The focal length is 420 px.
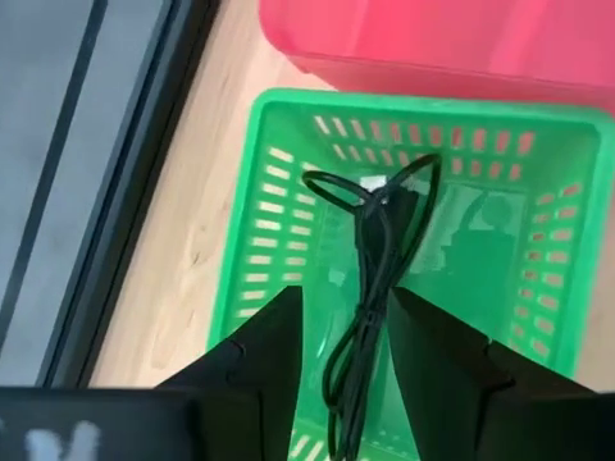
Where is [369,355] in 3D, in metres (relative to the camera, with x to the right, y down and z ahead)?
(0.026, 0.052, 0.171)

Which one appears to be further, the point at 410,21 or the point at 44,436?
the point at 410,21

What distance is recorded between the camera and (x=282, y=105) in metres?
0.151

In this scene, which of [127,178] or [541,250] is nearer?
[541,250]

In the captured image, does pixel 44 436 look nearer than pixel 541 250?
Yes

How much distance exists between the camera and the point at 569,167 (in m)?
0.129

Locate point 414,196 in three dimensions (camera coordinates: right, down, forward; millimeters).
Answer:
(45, -14, 174)

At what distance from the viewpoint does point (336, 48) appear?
0.191 m

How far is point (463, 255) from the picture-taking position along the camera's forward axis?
174mm

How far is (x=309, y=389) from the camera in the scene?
192mm

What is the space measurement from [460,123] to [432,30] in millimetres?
81

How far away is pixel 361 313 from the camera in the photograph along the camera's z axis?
0.563 feet

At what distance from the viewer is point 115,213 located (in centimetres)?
23.8

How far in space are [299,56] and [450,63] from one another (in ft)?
0.266

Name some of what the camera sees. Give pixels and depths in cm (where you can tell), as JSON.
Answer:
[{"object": "dark cord", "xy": [374, 243]}, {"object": "green basket", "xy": [538, 256], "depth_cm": 14.7}]

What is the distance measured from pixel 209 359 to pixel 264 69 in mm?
189

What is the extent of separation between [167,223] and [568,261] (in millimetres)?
200

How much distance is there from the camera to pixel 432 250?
179 millimetres
